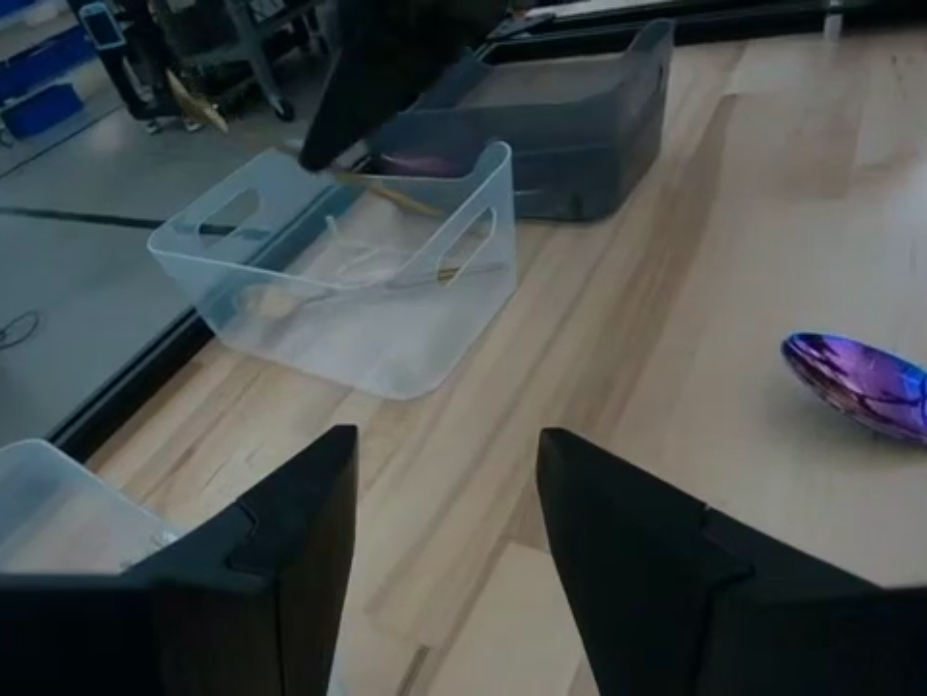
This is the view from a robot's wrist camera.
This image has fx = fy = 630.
Input: How far does the hand need to go straight ahead to be even with the purple spoon? Answer in mm. Roughly is fine.
Output: 116 millimetres
Input: what's the side-to-side gap from the fingers to the purple spoon
Answer in mm. Roughly is fine.
Output: right by 165 millimetres
